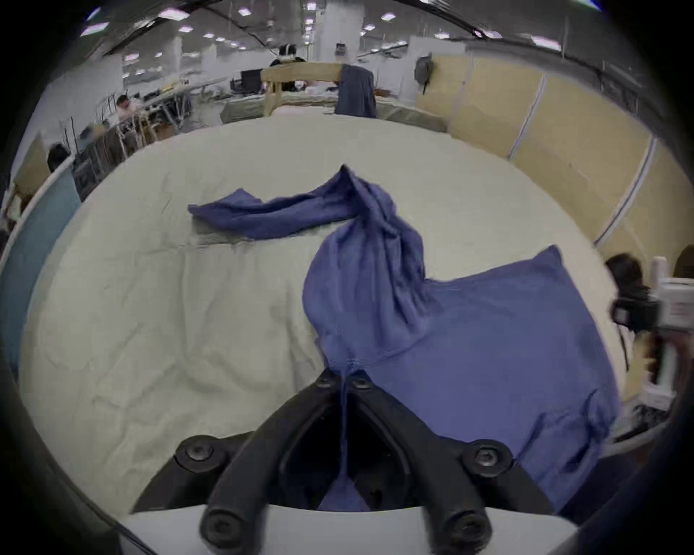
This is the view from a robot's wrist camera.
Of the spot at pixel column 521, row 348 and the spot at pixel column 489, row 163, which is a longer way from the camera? The spot at pixel column 489, row 163
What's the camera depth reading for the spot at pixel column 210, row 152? 0.335 m
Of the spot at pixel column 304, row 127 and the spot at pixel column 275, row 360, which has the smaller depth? The spot at pixel column 275, row 360
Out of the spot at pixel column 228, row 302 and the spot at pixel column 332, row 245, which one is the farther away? The spot at pixel column 332, row 245
